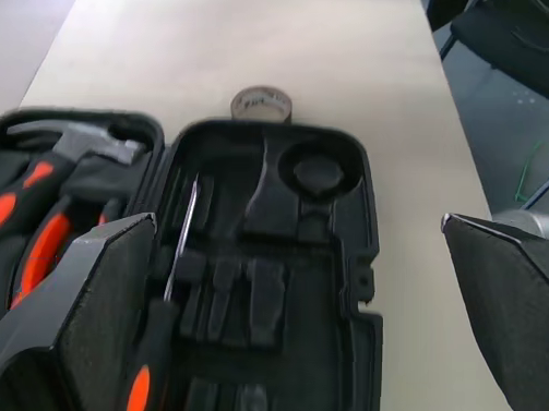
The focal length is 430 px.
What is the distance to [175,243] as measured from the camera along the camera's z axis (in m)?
0.271

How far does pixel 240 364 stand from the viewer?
0.773ft

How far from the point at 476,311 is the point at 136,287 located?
7.2 centimetres

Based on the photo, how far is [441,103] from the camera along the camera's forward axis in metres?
0.379

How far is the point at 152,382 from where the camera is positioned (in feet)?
0.703

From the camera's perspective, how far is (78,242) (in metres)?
0.077

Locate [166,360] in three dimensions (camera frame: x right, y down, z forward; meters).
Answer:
(-0.056, 0.081, 0.223)

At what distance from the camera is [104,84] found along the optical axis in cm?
39.4

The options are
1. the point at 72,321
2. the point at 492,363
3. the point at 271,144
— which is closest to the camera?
the point at 72,321

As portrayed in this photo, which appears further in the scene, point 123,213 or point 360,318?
point 123,213

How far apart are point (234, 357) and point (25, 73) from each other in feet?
1.136

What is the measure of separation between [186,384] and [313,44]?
337 millimetres

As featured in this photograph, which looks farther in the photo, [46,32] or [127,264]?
[46,32]

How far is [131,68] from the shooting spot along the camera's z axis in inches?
16.06

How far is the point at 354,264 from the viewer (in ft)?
0.819

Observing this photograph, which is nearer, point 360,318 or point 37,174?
point 360,318

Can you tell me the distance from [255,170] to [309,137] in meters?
0.047

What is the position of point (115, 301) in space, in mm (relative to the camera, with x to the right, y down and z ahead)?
(-29, 17, 77)

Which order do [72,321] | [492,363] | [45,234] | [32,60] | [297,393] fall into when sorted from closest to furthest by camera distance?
[72,321] < [492,363] < [297,393] < [45,234] < [32,60]

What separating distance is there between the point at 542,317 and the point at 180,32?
445 mm

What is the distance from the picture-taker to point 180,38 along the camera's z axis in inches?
17.13

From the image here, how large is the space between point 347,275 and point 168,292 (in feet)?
0.340

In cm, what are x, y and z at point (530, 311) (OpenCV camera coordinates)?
(4.3, 1.8, 7.2)
